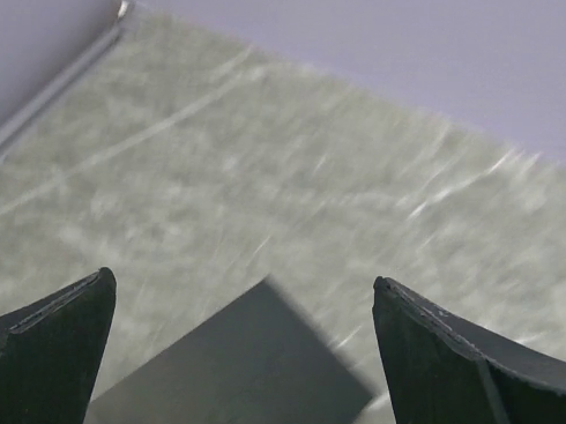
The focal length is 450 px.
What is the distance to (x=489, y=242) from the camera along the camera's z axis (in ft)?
1.362

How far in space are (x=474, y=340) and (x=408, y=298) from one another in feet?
0.092

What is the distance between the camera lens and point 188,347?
0.256 metres

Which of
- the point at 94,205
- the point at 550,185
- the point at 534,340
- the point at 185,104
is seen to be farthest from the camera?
the point at 550,185

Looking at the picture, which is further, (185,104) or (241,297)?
(185,104)

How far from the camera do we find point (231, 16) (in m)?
0.499

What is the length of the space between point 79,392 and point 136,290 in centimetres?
18.3

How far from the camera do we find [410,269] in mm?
370

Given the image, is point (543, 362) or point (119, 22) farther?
point (119, 22)

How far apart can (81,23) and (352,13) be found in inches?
11.05

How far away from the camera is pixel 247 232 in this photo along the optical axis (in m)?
0.350

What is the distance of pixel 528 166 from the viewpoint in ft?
1.661

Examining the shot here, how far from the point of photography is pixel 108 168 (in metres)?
0.353

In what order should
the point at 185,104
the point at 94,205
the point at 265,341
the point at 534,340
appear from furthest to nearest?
the point at 185,104
the point at 534,340
the point at 94,205
the point at 265,341

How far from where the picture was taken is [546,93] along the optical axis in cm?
46.6

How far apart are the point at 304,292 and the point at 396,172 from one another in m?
0.175

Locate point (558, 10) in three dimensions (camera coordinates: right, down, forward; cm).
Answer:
(24.3, -17.7, 41.6)

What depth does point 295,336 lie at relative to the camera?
10.95 inches

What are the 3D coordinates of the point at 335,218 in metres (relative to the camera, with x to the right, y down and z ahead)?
(0.044, 0.006, 0.383)

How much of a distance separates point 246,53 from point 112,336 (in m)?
0.347

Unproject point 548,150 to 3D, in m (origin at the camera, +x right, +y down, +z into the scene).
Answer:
(0.289, -0.066, 0.508)

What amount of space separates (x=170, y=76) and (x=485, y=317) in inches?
14.00

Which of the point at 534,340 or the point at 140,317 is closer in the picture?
the point at 140,317
